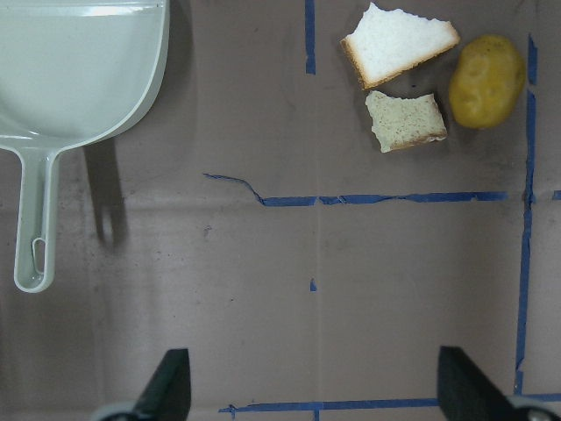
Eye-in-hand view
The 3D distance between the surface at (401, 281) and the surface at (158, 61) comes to 0.343 metres.
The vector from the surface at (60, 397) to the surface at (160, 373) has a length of 0.441 metres.
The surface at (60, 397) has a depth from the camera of 0.471 metres.
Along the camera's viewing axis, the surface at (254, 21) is 0.424 metres out.
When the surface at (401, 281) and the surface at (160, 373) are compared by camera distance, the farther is the surface at (401, 281).
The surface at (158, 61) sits 0.389 metres from the camera.
